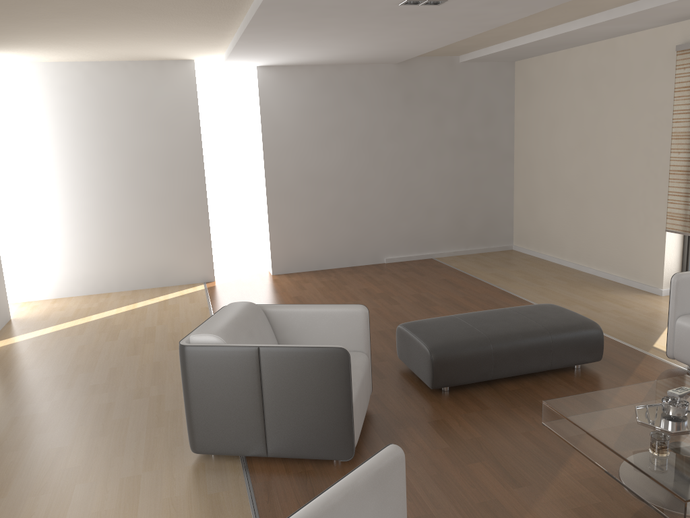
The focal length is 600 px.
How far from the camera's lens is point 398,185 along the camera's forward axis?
773 centimetres

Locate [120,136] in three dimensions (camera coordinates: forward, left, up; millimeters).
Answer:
(6728, 2523, 1377)

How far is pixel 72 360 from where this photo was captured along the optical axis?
15.8 feet

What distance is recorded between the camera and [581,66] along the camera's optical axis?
660 cm

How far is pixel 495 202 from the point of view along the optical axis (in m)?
8.15

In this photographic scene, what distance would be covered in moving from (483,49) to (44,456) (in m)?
6.12

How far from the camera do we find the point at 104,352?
4.98 metres

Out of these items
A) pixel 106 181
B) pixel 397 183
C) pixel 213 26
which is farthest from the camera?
pixel 397 183

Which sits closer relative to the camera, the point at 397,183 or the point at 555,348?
the point at 555,348

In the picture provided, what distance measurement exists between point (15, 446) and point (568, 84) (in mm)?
6404

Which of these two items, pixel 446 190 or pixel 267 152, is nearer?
pixel 267 152

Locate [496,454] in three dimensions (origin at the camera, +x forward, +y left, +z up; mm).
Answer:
(3122, -790, -1023)

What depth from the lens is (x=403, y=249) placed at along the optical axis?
7910mm

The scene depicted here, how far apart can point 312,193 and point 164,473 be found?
15.7ft

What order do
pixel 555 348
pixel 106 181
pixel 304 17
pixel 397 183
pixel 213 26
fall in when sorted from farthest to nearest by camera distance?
pixel 397 183 > pixel 106 181 > pixel 213 26 > pixel 304 17 > pixel 555 348

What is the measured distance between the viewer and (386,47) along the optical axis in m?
5.99

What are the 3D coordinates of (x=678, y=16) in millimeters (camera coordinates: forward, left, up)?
(5018, -2804, 2034)

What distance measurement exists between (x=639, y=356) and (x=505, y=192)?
13.7ft

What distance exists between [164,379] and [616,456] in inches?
120

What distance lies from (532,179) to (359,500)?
6635mm

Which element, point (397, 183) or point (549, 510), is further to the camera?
point (397, 183)

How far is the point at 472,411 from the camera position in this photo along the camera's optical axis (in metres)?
3.61

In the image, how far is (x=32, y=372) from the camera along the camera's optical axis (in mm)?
4599
